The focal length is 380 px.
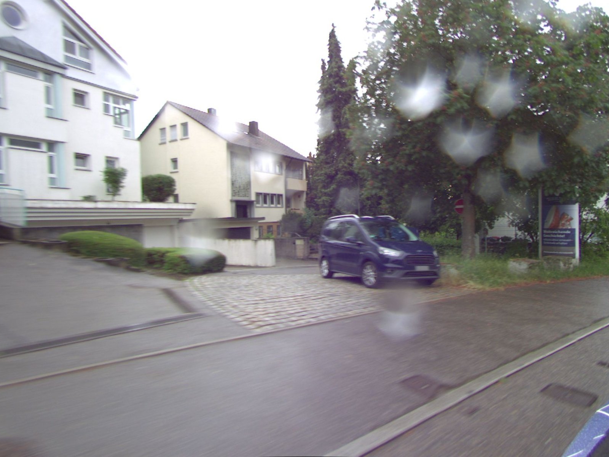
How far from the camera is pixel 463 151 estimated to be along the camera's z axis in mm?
10254

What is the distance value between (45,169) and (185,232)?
7.65 meters

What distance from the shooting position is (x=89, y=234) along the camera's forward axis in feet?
31.6

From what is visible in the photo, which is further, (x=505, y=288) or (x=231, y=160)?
(x=231, y=160)

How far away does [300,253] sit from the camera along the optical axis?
78.7 ft

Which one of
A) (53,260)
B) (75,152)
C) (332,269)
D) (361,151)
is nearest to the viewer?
(53,260)

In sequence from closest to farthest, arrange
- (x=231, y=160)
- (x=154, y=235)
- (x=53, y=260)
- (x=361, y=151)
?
1. (x=53, y=260)
2. (x=361, y=151)
3. (x=154, y=235)
4. (x=231, y=160)

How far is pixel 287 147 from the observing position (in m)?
36.1

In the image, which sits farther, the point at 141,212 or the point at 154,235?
the point at 154,235

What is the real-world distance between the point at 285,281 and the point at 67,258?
4902 mm

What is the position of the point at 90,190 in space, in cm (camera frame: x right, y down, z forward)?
(-977, -169, 1725)

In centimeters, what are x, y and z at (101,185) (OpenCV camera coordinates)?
(-949, -194, 1772)

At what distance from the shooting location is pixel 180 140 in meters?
29.5

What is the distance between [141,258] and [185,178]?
67.0ft

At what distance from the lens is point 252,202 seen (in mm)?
29310

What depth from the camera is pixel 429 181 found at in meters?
13.9

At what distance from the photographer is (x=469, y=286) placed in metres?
8.49

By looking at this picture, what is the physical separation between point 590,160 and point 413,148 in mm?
4641

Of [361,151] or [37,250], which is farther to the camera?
[361,151]

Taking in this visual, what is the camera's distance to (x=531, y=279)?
952 cm

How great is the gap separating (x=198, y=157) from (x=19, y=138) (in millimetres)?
14078

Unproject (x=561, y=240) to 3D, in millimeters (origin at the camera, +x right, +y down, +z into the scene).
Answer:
(9049, 393, 13287)

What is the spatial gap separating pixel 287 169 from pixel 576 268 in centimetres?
2820
